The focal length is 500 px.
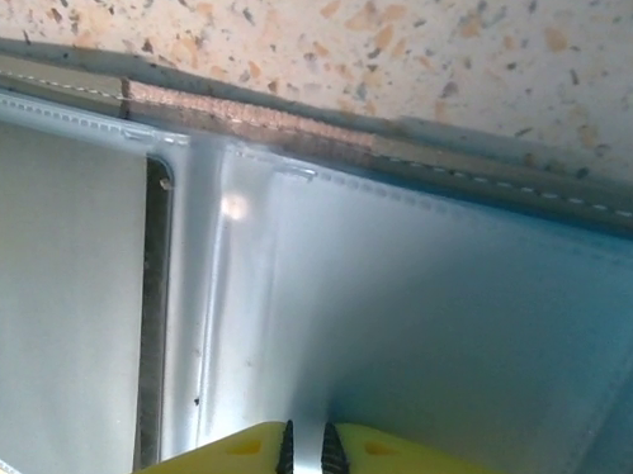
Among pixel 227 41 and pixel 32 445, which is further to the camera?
pixel 32 445

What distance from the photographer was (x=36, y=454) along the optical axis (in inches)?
4.96

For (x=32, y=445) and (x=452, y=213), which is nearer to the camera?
(x=452, y=213)

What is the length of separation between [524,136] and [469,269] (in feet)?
0.07

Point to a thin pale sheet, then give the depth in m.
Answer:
(430, 333), 0.080 m

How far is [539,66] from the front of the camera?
0.222ft

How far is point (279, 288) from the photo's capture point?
87mm

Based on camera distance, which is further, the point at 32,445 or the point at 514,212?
the point at 32,445

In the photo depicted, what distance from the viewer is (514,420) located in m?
0.08

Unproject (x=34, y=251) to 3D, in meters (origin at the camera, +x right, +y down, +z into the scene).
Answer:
(-0.060, 0.003, 0.105)

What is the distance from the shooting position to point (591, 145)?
2.68 inches

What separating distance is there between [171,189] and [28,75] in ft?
0.13

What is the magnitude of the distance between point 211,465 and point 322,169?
0.05m

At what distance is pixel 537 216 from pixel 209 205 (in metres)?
0.05

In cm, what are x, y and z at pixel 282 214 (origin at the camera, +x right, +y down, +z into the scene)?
(-0.6, -0.4, 8.4)

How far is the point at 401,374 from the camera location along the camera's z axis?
0.08 meters

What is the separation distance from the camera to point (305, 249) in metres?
0.08

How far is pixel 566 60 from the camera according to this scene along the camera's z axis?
66 mm
